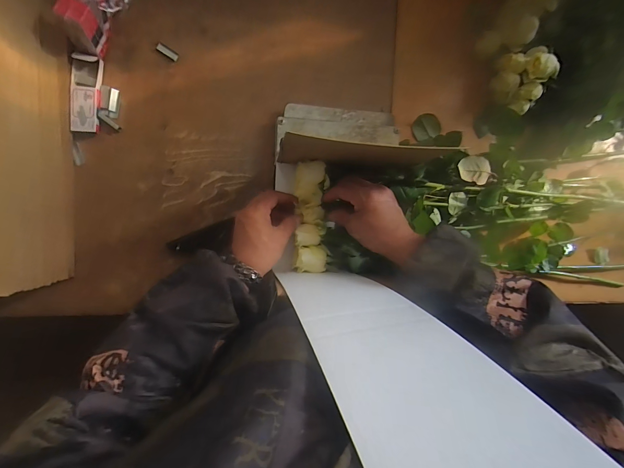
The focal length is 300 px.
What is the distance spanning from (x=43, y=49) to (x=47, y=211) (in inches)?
9.30

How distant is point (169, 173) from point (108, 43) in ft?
0.71

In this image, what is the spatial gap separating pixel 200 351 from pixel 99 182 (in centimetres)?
34.6

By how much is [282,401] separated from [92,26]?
1.819 ft

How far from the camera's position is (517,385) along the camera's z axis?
0.20 metres

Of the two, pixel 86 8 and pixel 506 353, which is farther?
pixel 86 8

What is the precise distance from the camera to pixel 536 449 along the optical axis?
0.16m

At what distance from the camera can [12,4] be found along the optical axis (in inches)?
15.46

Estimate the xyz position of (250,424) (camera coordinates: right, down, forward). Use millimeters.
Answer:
(-38, 117, 185)

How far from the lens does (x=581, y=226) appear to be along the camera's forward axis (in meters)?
0.62

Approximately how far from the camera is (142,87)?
492mm

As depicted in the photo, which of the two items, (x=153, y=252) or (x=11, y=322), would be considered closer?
(x=153, y=252)

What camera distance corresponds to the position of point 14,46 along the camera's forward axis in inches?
15.74

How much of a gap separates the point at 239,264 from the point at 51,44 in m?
0.44

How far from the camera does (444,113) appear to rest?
57.1 centimetres

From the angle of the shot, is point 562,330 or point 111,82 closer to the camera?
point 562,330

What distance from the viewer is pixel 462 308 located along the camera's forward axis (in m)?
0.32

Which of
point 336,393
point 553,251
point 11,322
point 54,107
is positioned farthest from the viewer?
point 11,322

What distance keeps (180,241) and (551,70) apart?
26.28 inches

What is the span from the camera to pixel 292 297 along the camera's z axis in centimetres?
33.2

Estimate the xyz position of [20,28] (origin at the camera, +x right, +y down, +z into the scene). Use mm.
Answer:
(-394, -277, 406)

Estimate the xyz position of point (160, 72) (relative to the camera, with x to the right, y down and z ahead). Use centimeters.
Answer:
(-25.0, -26.6, 49.5)

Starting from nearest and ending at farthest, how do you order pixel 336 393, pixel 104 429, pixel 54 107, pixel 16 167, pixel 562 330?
1. pixel 336 393
2. pixel 104 429
3. pixel 562 330
4. pixel 16 167
5. pixel 54 107
